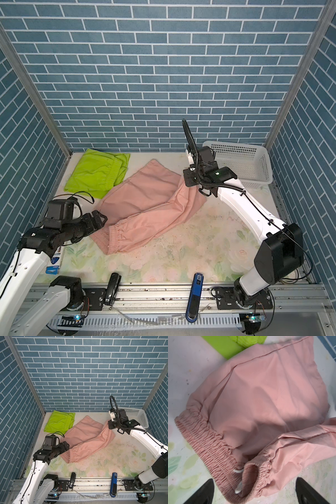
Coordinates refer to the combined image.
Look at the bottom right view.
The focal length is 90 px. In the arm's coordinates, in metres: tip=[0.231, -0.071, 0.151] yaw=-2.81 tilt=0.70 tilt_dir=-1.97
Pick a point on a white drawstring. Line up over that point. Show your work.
White drawstring: pixel (238, 487)
Where the gripper would land: (226, 454)
Error right in the picture ≈ 0.021 m
Error up in the picture ≈ -0.059 m
Picture right, in the arm's axes = (cos(yaw), sin(yaw)) = (cos(-2.81), sin(-2.81)) = (-0.946, -0.326)
Picture up, in the arm's axes = (-sin(yaw), cos(yaw)) = (0.326, -0.946)
Move = error right * picture right + error up * picture up = 0.021 * (-0.946, -0.326) + (-0.059) * (0.326, -0.946) = (-0.039, 0.049) m
Target = tip + move = (0.231, -0.071) + (-0.039, 0.049) = (0.192, -0.022) m
Length of the move = sqrt((-0.039)^2 + 0.049^2) = 0.063 m
Lined up to begin with (within 0.02 m)? 0.063 >= 0.02, so no
